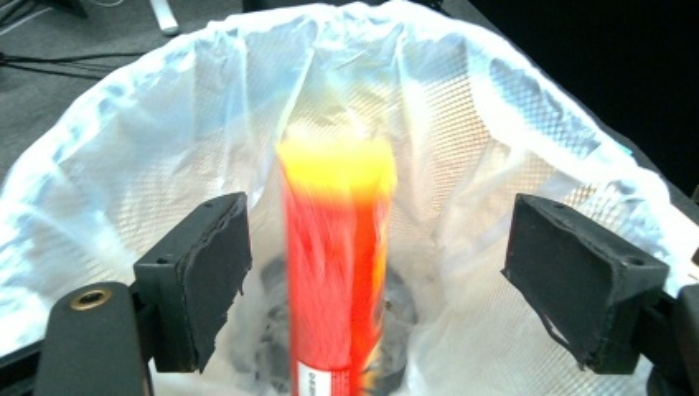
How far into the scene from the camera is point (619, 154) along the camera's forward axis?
0.156 m

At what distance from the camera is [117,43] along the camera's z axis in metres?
1.415

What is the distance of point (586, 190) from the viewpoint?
16.0cm

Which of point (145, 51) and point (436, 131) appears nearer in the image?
point (436, 131)

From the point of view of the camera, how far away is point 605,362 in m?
0.070

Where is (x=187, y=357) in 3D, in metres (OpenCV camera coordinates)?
(-0.032, 0.031, 0.069)

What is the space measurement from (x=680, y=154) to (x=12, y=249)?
825mm

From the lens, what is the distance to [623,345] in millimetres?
69

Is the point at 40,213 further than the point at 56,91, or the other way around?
the point at 56,91

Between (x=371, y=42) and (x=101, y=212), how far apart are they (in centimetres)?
15.2

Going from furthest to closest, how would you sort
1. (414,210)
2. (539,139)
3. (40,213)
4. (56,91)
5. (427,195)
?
1. (56,91)
2. (414,210)
3. (427,195)
4. (539,139)
5. (40,213)

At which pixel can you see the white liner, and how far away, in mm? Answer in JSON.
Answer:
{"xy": [495, 124], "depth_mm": 191}

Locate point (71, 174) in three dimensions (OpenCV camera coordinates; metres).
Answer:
(-0.104, -0.009, 0.133)

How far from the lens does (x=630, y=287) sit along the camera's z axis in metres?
0.065

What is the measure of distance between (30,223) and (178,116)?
0.258 feet

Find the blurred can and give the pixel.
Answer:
(333, 273)

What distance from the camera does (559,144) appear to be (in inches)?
6.74

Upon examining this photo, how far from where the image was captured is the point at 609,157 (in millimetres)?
156

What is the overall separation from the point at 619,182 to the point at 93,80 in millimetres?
1637
